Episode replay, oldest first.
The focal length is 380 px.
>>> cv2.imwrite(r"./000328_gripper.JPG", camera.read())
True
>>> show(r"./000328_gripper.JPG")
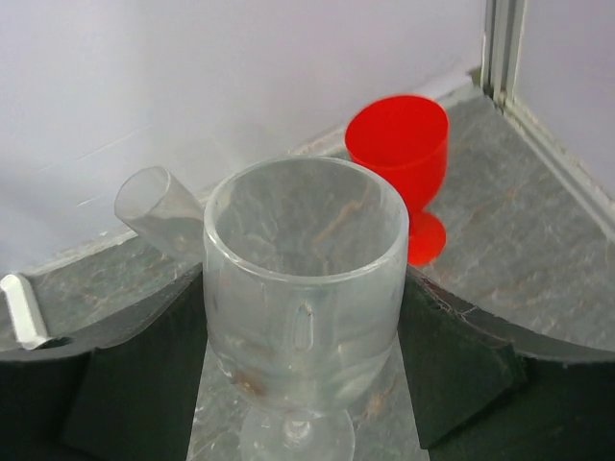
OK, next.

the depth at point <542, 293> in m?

0.35 m.

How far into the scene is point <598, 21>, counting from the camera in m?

0.35 m.

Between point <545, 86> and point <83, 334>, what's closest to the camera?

Point <83, 334>.

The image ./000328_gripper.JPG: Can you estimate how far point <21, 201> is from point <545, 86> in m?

0.69 m.

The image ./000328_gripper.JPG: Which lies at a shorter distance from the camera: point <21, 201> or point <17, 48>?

Point <17, 48>.

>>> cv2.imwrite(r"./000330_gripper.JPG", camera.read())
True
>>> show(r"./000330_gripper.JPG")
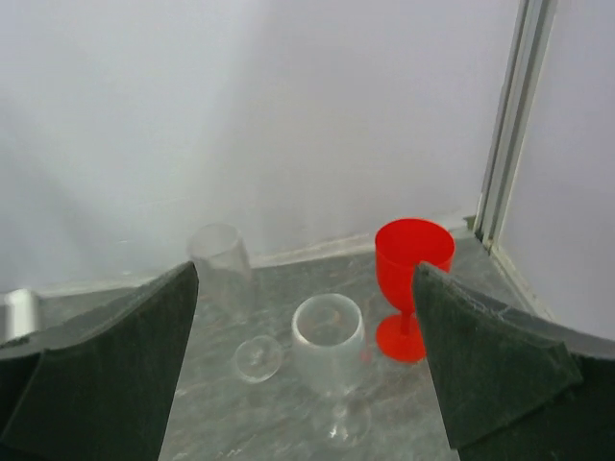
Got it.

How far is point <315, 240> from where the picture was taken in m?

0.64 m.

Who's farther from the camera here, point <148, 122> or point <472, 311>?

Point <148, 122>.

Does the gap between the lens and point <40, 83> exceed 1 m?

No.

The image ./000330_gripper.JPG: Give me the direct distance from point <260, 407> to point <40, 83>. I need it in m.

0.47 m.

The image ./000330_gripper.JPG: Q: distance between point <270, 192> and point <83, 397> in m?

0.50 m.

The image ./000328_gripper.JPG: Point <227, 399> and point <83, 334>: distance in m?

0.36 m.

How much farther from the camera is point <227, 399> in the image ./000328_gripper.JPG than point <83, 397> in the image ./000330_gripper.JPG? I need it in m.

0.32 m.

